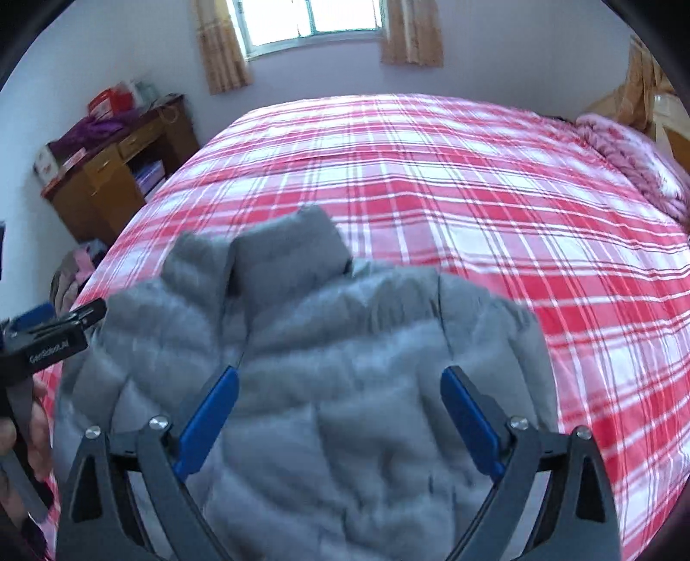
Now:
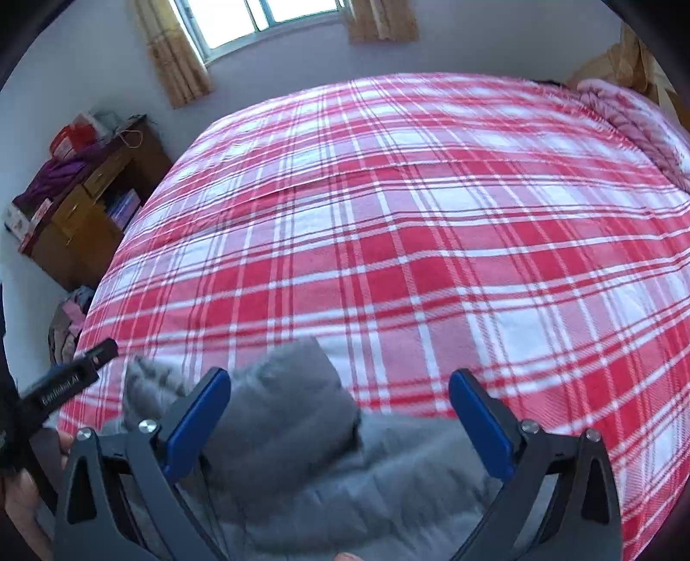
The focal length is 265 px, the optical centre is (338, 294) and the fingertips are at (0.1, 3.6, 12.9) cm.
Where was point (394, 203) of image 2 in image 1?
[392, 170]
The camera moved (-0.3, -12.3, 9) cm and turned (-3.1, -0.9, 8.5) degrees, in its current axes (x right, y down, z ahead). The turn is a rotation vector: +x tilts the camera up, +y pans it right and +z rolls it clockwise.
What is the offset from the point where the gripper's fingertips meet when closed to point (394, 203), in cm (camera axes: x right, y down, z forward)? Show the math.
In image 1: (392, 170)
Lens distortion: too large to triangulate
Estimated depth ≈ 26.8 cm
Right of the camera ≈ 6.1 cm
Down from the camera ≈ -9.8 cm
Offset = (right, down, depth) − fingertips = (6.1, -9.8, 26.8) − (0.1, 3.6, 12.9) = (6.0, -13.4, 13.9) cm
Would closing now pinch that exact spot? no
